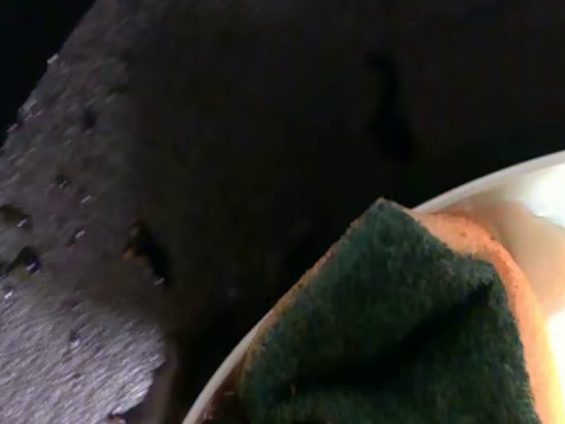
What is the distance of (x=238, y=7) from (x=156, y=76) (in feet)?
0.060

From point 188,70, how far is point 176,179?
0.063ft

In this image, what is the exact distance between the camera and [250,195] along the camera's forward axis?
0.099m

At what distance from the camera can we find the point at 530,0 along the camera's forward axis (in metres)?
0.093

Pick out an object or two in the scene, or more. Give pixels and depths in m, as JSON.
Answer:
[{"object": "wet tray floor", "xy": [61, 289], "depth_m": 0.102}]

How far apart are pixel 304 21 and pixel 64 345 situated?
7.5 centimetres

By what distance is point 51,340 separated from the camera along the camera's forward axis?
0.343 ft

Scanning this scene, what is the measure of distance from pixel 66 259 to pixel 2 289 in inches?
0.56

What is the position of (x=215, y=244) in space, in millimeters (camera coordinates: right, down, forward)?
(-13, 6, 101)

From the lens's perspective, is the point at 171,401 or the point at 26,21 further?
the point at 171,401

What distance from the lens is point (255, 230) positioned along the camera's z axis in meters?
0.101

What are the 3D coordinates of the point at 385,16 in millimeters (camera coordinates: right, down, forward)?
(17, -33, 93)

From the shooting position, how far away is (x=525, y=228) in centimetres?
10.0

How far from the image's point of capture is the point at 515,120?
0.096m

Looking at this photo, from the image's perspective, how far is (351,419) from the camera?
0.288 feet

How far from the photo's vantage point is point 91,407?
107 millimetres
